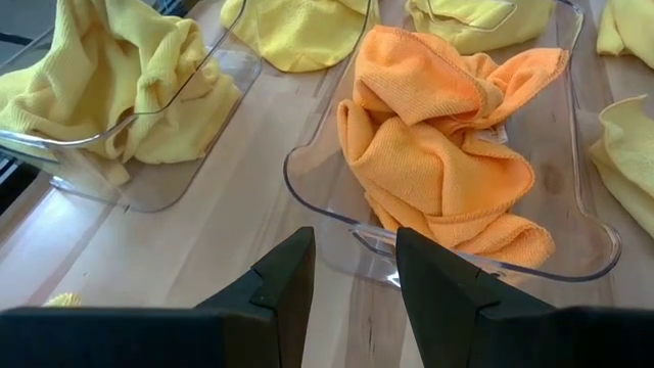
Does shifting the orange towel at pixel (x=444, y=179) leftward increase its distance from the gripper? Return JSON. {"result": false}
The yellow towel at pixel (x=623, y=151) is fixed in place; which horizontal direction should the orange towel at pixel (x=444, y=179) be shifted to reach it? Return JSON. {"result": "right"}
